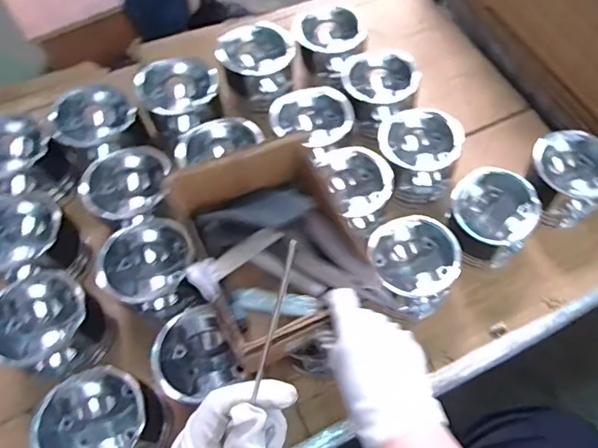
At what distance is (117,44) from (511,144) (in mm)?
867

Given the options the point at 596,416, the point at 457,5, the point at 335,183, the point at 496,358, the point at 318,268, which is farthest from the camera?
the point at 457,5

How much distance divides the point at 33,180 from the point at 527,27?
0.793 meters

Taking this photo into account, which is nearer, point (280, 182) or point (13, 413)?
point (280, 182)

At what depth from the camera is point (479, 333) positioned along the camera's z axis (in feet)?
2.023

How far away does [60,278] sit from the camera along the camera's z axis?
0.645 metres

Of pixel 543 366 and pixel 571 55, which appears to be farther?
pixel 543 366

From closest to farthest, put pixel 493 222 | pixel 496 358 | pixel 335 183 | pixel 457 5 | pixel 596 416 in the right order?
pixel 496 358 < pixel 493 222 < pixel 335 183 < pixel 596 416 < pixel 457 5

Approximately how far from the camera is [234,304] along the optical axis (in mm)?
510

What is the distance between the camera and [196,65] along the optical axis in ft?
2.572

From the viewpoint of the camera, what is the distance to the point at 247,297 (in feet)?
1.712

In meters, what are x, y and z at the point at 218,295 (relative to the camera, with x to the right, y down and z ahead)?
(-0.067, 0.064, 0.436)

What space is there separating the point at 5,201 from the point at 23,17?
672mm

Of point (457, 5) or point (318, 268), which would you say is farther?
point (457, 5)

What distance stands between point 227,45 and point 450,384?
59.9 centimetres

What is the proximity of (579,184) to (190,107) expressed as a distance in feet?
1.850

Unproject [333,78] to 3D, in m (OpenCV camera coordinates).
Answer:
(0.066, -0.248, 0.844)

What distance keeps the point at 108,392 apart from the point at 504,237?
510mm

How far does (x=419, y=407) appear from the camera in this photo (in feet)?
1.208

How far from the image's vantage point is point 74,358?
2.041 ft

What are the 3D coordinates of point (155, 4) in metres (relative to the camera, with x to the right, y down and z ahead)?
(-0.271, -0.430, 1.037)

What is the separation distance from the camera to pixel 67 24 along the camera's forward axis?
3.775 feet

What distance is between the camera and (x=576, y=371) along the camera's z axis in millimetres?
857
